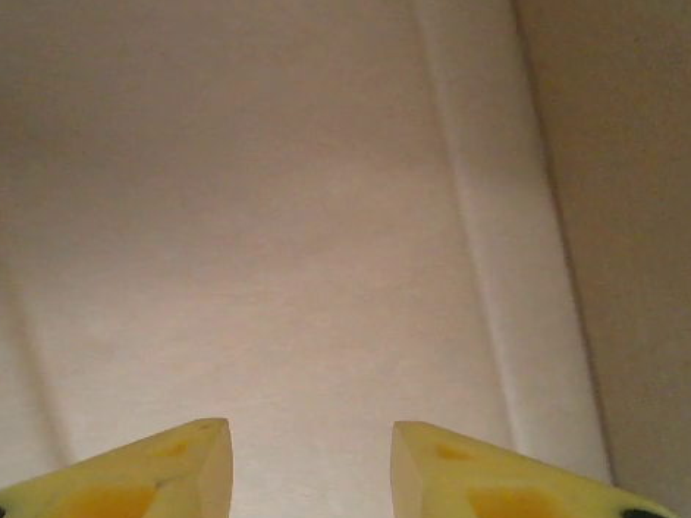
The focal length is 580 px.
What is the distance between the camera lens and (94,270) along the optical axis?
0.521 feet

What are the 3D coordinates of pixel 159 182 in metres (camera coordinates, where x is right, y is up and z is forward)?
(-0.056, 0.023, 0.169)

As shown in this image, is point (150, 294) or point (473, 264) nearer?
point (150, 294)

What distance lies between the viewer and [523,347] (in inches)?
10.11

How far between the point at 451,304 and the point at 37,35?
0.170 metres

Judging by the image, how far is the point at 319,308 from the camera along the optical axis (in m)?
0.200

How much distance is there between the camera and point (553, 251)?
0.882 feet

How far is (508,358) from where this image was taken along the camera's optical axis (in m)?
0.252

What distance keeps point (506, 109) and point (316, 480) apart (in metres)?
0.169

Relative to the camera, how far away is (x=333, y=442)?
0.665ft

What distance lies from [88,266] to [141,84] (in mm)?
56

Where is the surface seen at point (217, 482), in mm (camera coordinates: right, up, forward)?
(-18, -32, 82)

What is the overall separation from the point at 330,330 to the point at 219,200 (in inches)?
2.35

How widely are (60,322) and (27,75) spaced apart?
68 millimetres

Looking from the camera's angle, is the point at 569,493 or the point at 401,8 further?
the point at 401,8

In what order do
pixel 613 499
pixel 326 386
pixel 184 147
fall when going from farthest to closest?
pixel 326 386
pixel 184 147
pixel 613 499

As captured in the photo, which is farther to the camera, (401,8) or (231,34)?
(401,8)

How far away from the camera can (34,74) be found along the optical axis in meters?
0.150

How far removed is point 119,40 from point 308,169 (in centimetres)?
7.2

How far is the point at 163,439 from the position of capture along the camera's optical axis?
82 mm

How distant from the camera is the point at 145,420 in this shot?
0.167 metres

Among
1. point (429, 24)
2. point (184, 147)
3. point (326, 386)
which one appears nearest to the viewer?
point (184, 147)

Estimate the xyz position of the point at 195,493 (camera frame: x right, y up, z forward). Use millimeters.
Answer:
(-18, -28, 68)
